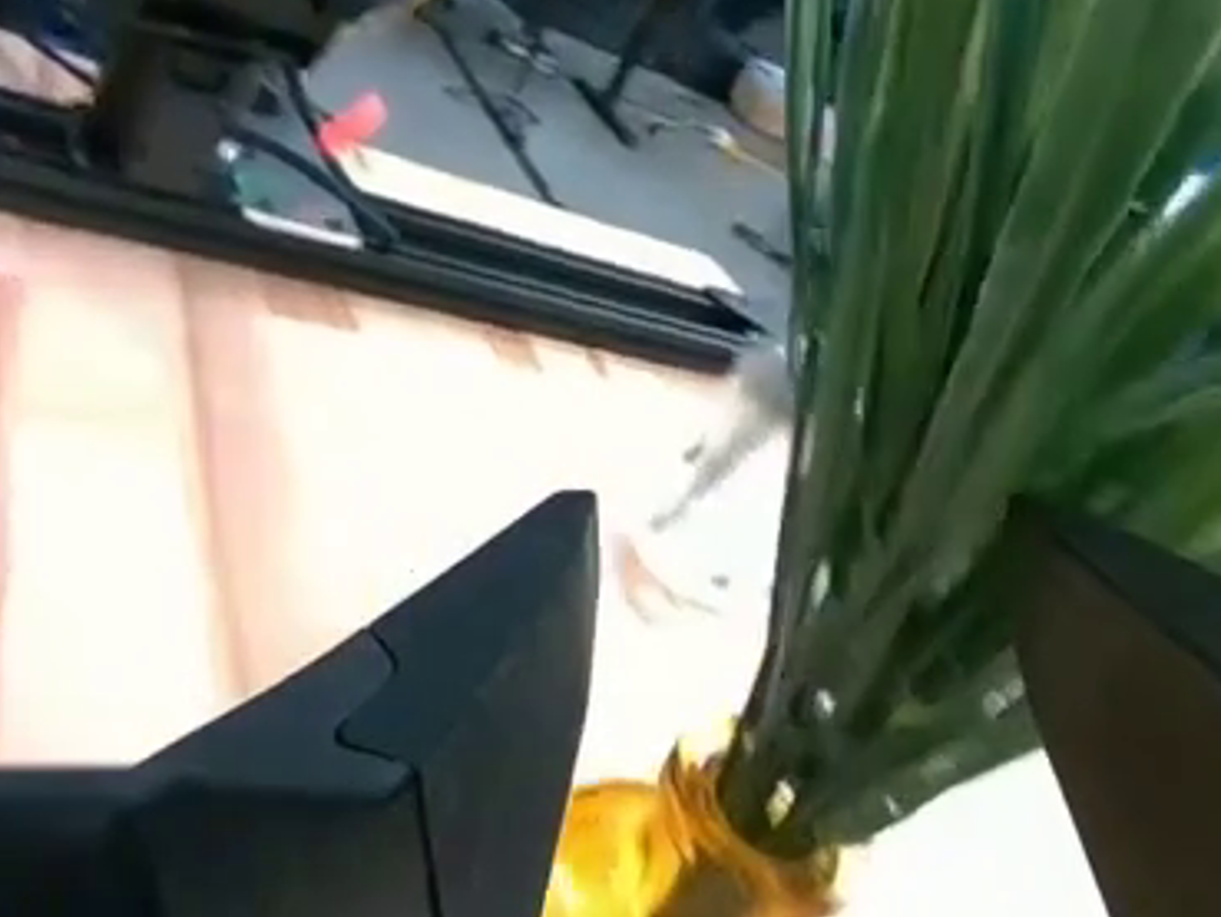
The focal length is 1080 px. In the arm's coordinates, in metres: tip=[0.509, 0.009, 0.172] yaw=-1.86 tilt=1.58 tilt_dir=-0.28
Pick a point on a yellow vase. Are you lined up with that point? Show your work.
Yellow vase: at (703, 872)
Where the gripper would land if it went straight down: (830, 547)
Gap right in the image ≈ 0.014 m (measured parallel to the ground, though from here the point appears left of the landing spot)
Gap up in the image ≈ 0.013 m (measured parallel to the ground, though from here the point appears below the landing spot)
Image right, in the arm's axes = (cos(yaw), sin(yaw)) = (cos(-1.86), sin(-1.86)) = (-0.285, -0.958)
Image up, in the arm's axes = (-sin(yaw), cos(yaw)) = (0.958, -0.285)
Move = gap right × image right + gap up × image up = 0.014 × (-0.285, -0.958) + 0.013 × (0.958, -0.285) = (0.008, -0.017) m
Goal = tip + move = (0.509, 0.009) + (0.008, -0.017) = (0.517, -0.008) m
Length of the move = √(0.008² + (-0.017)²) = 0.019 m
Lined up (within 0.02 m)? 0.019 < 0.02, so yes
